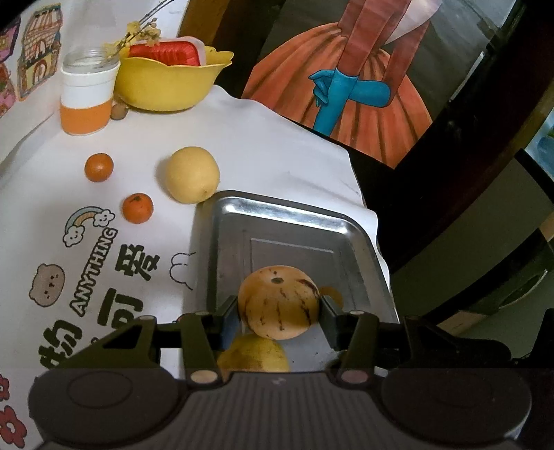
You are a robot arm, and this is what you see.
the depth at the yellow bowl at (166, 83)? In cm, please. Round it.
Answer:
27 centimetres
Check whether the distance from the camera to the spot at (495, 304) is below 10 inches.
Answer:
no
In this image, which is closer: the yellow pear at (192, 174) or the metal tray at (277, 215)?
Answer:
the yellow pear
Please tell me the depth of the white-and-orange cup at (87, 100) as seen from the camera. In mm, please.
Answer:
207 millimetres
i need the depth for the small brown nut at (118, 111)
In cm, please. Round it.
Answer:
28 centimetres
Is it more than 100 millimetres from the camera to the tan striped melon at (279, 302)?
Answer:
yes
